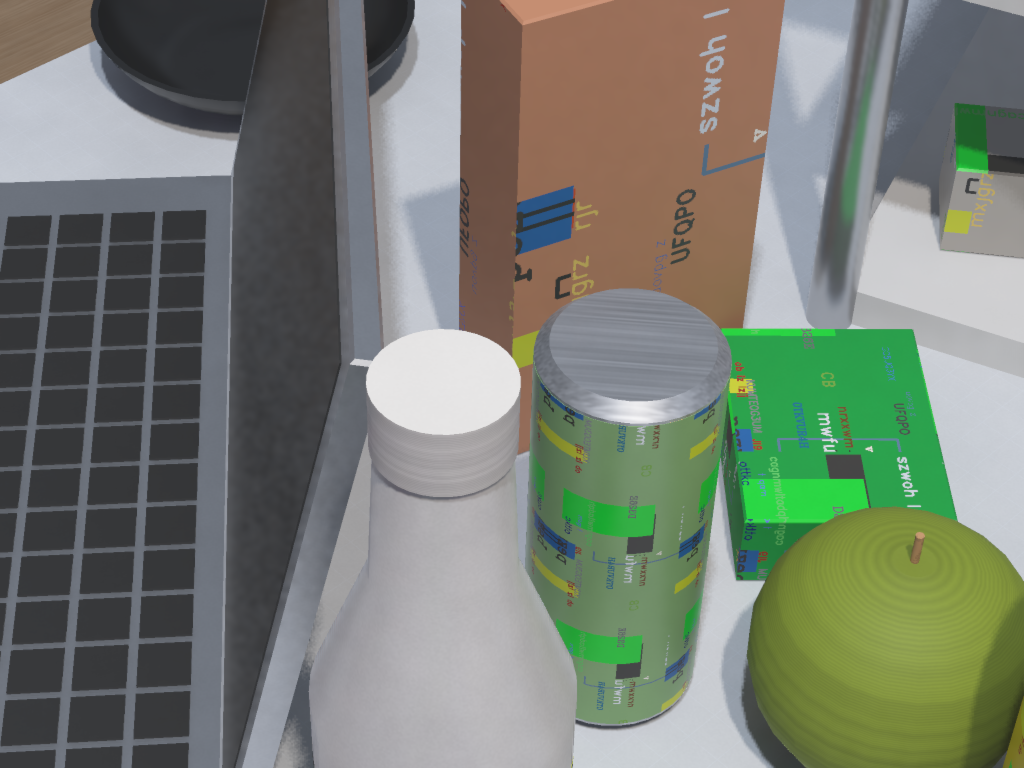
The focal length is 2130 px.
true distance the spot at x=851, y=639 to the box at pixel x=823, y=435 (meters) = 0.127
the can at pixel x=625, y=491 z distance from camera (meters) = 0.568
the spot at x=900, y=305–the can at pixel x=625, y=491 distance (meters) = 0.230
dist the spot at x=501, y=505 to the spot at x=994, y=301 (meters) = 0.387
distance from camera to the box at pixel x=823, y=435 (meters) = 0.695
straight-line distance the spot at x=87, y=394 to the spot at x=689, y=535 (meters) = 0.238
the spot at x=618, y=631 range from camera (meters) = 0.608
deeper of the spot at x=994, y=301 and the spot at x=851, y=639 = spot at x=994, y=301
